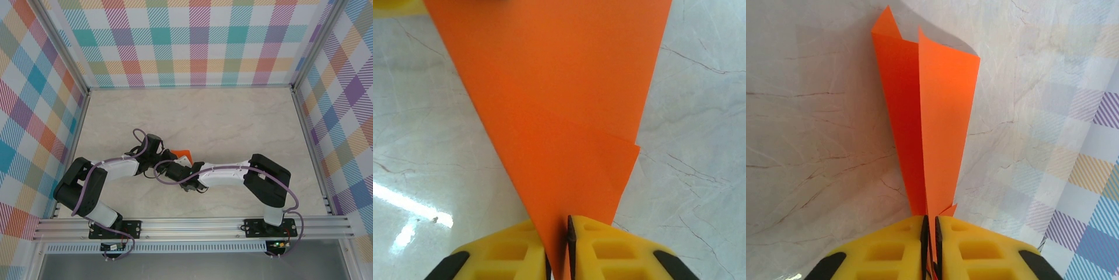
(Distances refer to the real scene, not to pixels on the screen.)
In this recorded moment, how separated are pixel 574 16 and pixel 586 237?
0.281 feet

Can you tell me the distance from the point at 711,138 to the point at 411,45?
0.14 metres

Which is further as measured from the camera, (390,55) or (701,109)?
(701,109)

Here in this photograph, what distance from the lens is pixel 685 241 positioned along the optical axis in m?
0.12

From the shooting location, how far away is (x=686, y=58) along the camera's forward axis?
0.366 feet

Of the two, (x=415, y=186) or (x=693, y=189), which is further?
(x=693, y=189)

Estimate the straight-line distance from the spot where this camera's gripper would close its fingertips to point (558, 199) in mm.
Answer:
11

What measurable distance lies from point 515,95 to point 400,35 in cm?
5.0

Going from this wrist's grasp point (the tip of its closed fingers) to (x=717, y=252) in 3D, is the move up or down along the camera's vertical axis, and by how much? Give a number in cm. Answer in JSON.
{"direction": "down", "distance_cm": 2.4}

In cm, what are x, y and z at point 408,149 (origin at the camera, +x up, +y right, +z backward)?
(-0.4, -5.9, -9.1)

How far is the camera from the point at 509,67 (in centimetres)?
9.4

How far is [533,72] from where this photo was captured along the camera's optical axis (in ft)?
0.31

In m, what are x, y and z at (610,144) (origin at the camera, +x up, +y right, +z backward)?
(-0.002, 0.024, -0.102)

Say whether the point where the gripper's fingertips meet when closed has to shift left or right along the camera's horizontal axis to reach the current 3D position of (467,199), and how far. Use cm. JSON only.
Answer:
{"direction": "left", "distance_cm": 3.9}

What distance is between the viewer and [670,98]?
11.1 centimetres

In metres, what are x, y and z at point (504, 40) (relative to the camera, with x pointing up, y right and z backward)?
(0.041, -0.021, -0.094)

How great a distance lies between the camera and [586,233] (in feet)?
0.24

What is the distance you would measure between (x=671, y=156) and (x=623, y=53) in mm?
54

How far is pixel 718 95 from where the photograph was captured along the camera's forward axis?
0.379 ft

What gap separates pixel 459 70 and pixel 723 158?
0.13m

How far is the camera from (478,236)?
0.10 meters

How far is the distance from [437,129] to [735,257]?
162 mm

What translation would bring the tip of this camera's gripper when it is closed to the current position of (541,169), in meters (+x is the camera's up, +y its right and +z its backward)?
(0.023, -0.008, -0.001)

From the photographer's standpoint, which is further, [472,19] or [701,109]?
[701,109]

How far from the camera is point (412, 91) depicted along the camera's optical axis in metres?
0.09
